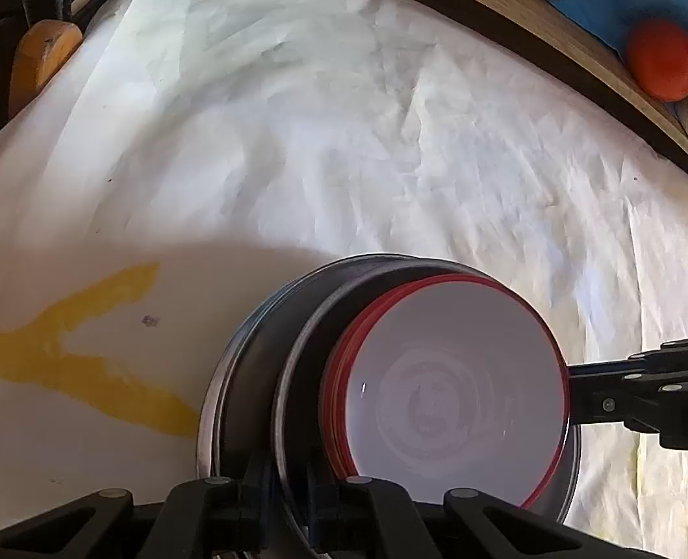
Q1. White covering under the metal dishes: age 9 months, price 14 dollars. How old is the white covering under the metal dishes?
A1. The white covering is 9 months old.

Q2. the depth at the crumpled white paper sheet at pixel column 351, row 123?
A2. 27.7 centimetres

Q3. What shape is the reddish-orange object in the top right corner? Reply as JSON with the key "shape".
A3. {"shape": "round"}

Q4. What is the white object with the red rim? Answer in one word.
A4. Bowl

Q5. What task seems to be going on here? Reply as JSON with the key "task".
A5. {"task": "stacking or nesting bowls"}

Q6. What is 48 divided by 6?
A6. It is 8

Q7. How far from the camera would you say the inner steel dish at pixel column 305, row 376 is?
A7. 14.7 centimetres

